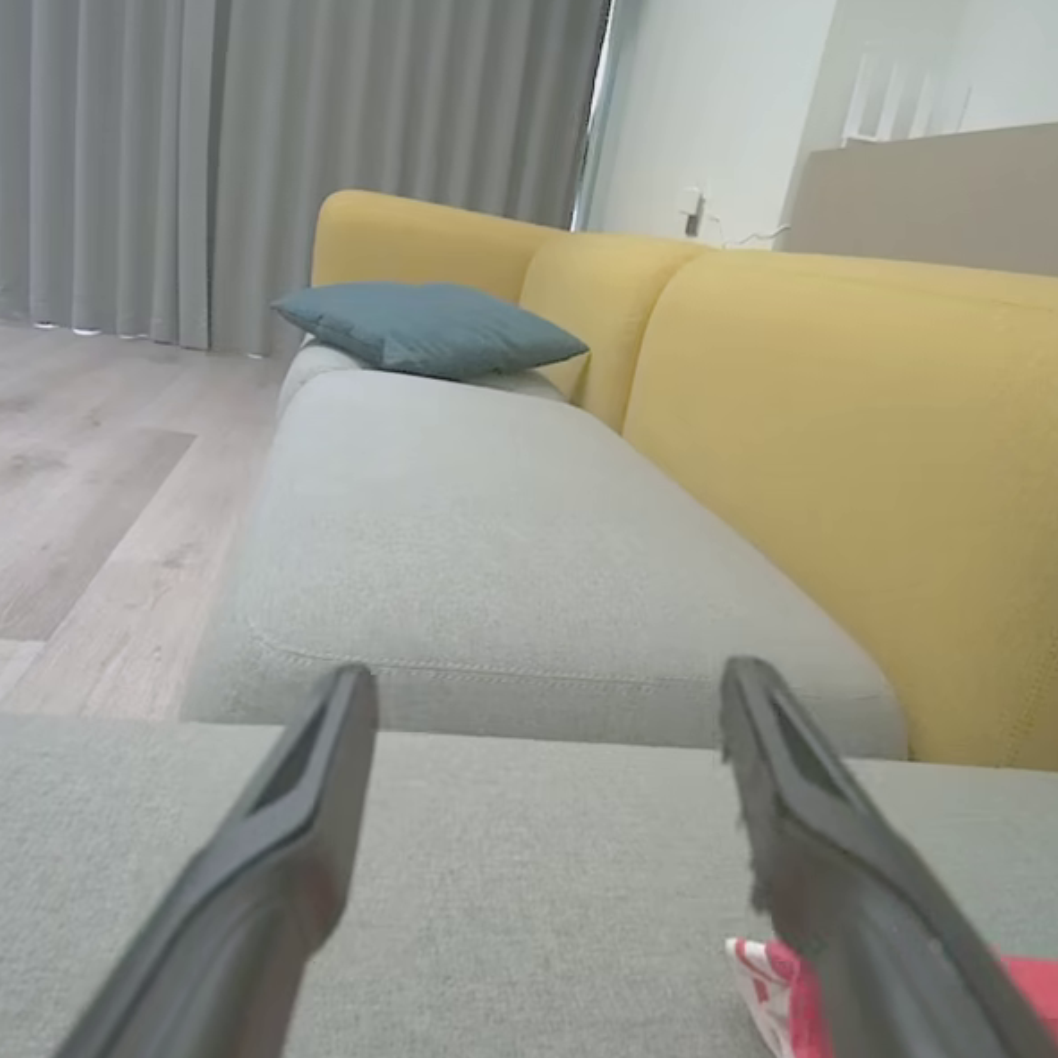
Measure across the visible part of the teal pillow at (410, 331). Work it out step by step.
Physical span ~ 51.8 cm
Opposite edges: (308, 331), (566, 331)
Apparent span = 566 - 308 = 258 px
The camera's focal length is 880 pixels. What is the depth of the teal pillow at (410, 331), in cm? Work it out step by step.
Depth = focal length * physical span / apparent span = 880 * 51.8 / 258 = 176.7 cm
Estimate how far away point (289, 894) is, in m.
0.076
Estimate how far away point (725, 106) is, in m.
2.133
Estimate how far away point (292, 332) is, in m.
3.495
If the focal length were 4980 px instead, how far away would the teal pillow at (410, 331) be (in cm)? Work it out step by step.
Depth = focal length * physical span / apparent span = 4980 * 51.8 / 258 = 999.9 cm
